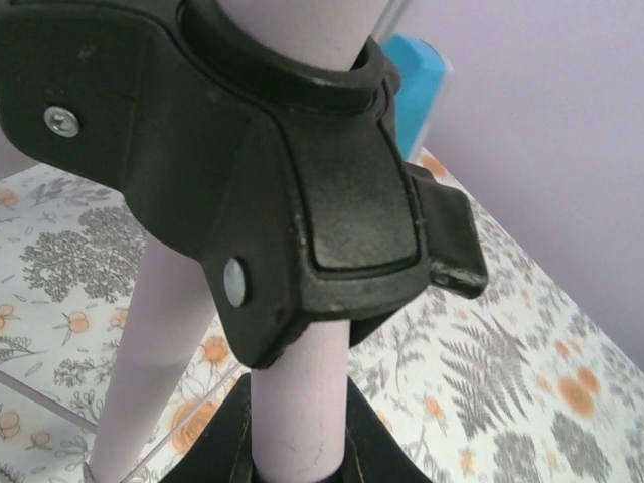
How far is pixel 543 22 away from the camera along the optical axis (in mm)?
591

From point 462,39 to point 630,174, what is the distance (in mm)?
295

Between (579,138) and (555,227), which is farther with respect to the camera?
(555,227)

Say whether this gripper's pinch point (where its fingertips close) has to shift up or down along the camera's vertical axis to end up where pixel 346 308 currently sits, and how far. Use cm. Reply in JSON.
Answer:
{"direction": "up", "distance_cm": 2.8}

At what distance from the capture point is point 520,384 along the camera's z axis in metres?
0.433

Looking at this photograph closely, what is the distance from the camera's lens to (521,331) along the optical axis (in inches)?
19.27

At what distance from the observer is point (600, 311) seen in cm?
62.1

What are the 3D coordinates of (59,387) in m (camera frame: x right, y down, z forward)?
(-0.154, 0.086, 0.243)

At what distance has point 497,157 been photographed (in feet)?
2.192

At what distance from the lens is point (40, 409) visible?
0.231 metres

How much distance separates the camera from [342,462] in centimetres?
6.5

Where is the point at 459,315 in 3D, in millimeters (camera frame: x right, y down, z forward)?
(140, 76, 458)

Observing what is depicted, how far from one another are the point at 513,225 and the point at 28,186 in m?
0.623

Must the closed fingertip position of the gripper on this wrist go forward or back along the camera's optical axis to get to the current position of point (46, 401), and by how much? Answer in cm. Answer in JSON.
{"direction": "forward", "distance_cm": 14.0}

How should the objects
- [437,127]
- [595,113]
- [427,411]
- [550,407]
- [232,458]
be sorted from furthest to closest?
[437,127]
[595,113]
[550,407]
[427,411]
[232,458]

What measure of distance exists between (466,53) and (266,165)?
71.4 centimetres

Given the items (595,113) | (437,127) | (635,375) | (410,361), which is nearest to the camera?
(410,361)

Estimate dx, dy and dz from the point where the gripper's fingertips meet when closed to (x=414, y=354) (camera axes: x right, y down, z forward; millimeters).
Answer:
(86, 66, 298)

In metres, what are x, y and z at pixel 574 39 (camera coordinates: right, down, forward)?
(0.318, -0.256, 0.573)

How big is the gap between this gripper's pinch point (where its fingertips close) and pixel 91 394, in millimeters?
210

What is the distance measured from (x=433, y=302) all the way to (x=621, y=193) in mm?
317

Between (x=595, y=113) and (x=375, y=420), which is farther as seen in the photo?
(x=595, y=113)

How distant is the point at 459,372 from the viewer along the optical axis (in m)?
0.405

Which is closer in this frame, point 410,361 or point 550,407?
point 410,361

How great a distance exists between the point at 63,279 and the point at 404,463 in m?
0.293

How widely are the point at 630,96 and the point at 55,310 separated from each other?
649mm

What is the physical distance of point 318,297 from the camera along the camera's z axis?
0.134 ft
